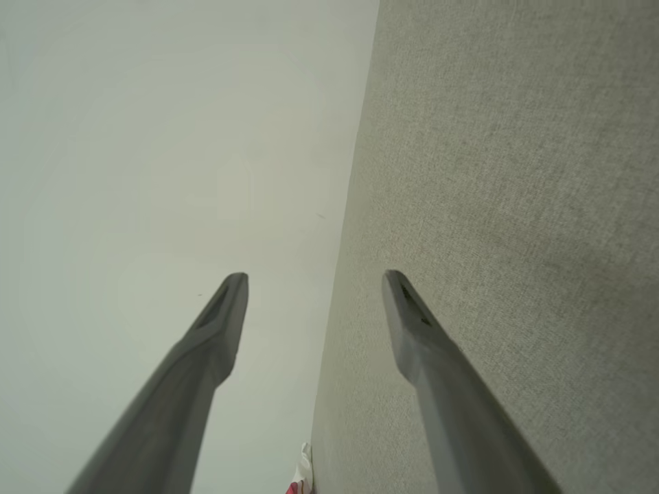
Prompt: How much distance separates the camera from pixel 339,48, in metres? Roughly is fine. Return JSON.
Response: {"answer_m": 0.57}

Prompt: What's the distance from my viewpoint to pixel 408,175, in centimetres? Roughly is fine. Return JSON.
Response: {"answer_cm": 26}

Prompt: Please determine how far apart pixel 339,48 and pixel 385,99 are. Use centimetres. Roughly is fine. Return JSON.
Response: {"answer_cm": 31}

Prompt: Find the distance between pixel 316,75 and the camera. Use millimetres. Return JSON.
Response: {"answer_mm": 578}

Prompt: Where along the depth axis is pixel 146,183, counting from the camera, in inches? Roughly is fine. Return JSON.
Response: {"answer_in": 24}

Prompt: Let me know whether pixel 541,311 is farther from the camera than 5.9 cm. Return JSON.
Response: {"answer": true}

